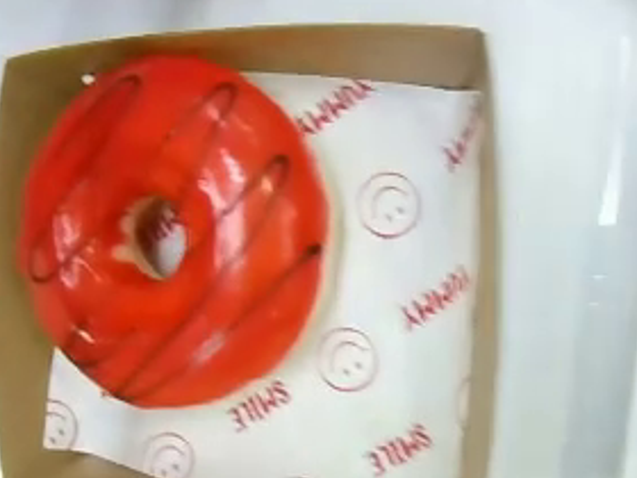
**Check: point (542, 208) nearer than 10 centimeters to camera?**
no

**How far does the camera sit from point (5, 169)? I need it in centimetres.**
23.3 centimeters

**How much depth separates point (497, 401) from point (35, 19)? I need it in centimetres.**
5.0 centimeters

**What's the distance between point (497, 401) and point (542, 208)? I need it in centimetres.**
5.4 centimeters

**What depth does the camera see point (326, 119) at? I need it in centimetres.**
23.0 centimeters

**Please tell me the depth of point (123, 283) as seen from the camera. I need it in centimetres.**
21.6 centimeters

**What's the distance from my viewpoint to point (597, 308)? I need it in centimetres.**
20.7 centimeters

